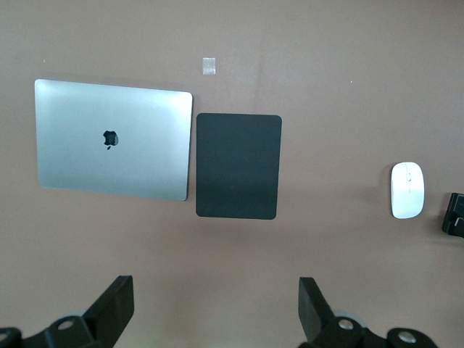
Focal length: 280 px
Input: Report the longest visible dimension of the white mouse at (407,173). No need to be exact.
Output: about 11 cm
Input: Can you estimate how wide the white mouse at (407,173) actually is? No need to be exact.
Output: about 6 cm
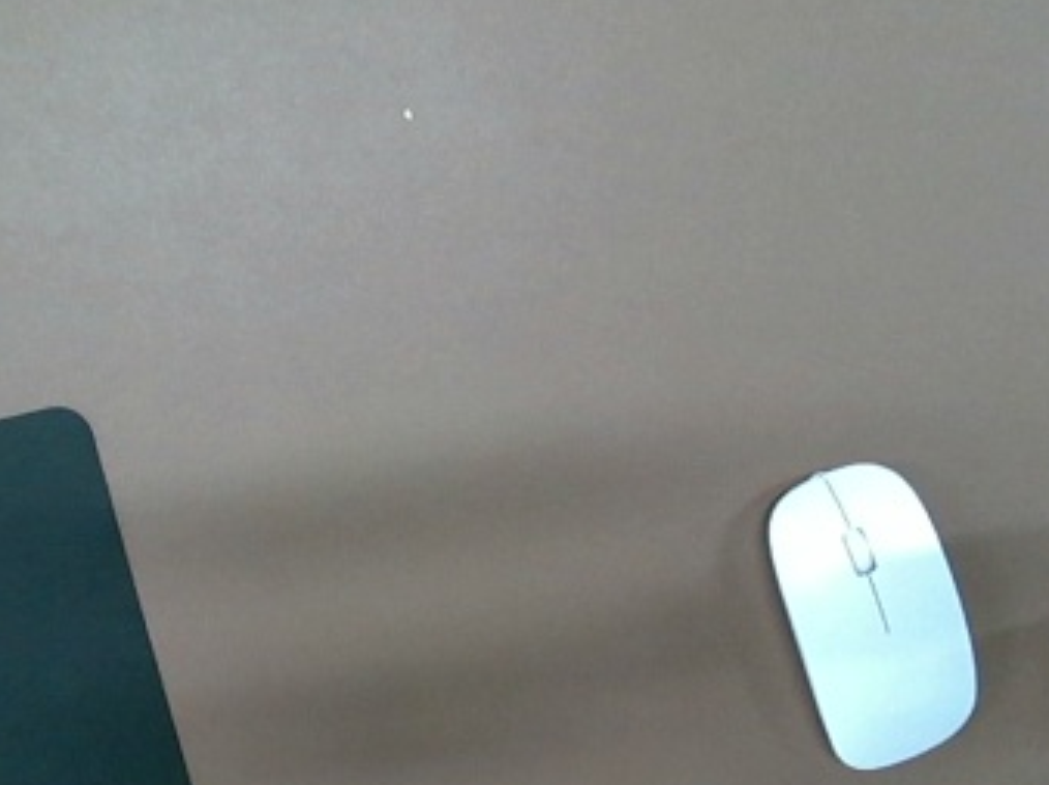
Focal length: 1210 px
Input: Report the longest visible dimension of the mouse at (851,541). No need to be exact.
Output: about 11 cm
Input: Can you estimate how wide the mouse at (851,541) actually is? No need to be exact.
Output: about 6 cm
